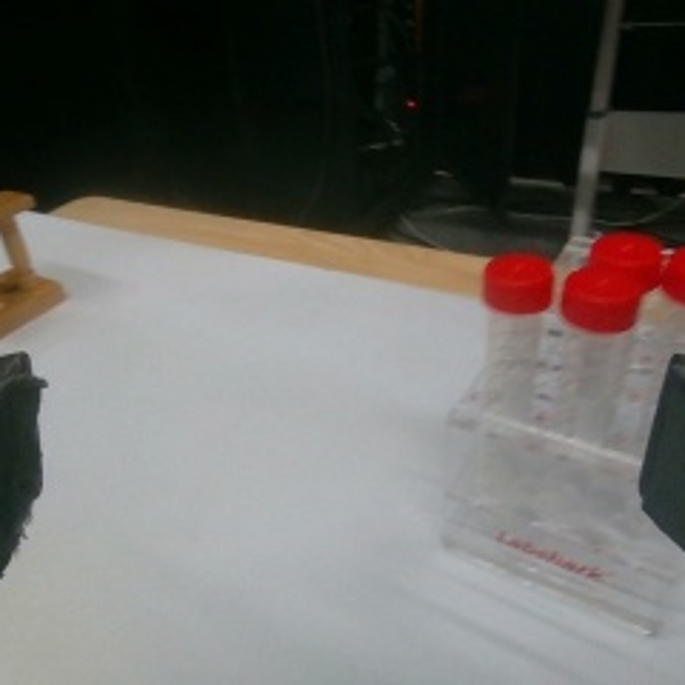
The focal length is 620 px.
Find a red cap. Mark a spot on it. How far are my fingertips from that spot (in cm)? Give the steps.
Where the fingertips would meet: at (324, 377), depth ≈ 11.2 cm
Red cap: at (518, 275), depth ≈ 18.4 cm
Forward = object depth - fingertip depth = 18.4 - 11.2 = 7.2 cm
Right of the fingertips ≈ 6.3 cm
Down from the fingertips ≈ -2.6 cm
Distance = √(forward² + right² + down²) = √(7.2² + 6.3² + (-2.6)²) = 9.9 cm
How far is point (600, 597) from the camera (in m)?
0.222
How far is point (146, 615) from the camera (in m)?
0.248
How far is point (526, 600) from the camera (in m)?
0.232
